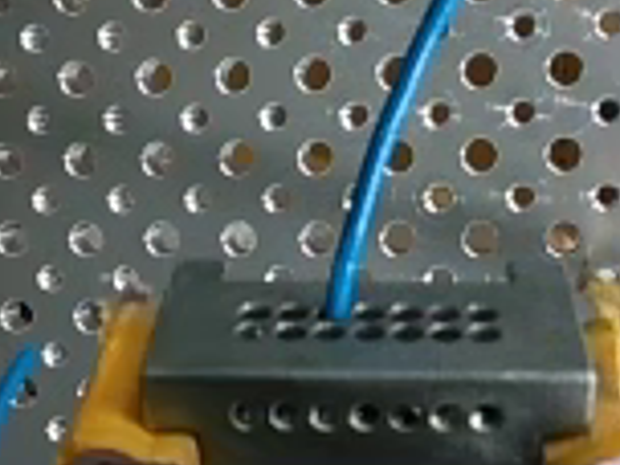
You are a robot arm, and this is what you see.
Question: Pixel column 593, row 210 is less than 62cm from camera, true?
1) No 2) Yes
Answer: 2

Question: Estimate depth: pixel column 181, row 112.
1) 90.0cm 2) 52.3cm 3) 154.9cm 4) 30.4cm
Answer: 4

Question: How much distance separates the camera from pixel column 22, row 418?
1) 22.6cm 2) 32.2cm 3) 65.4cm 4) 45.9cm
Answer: 2

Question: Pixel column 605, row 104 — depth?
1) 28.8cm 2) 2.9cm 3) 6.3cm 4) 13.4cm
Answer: 1

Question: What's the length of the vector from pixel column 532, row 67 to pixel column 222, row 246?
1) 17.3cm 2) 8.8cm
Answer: 2

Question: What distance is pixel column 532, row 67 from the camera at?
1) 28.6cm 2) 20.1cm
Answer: 1

